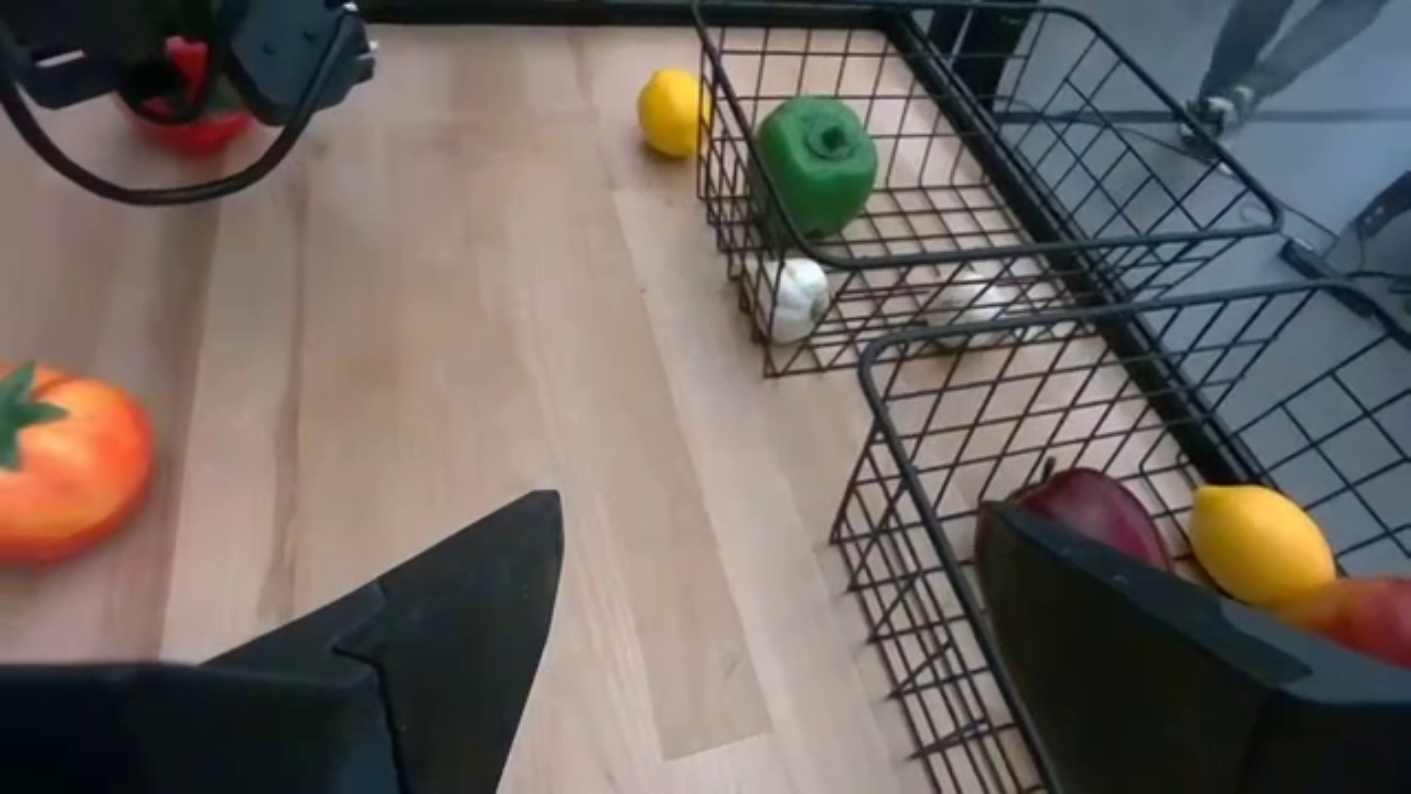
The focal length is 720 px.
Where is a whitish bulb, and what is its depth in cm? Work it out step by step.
Pixel: (790, 285)
Edges: (785, 260), (798, 338)
Size in pixels = sqrt((798 - 785)^2 + (338 - 260)^2) = 79 px
Real size ≈ 4.6 cm
Depth = focal length * real size / size in pixels = 720 * 4.6 / 79 = 41.9 cm
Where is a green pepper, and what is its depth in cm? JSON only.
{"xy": [816, 146], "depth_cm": 42.8}
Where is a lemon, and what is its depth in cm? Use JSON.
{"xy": [1262, 550], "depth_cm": 34.6}
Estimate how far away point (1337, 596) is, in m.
0.311
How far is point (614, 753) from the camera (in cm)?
28.8
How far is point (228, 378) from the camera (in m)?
0.355
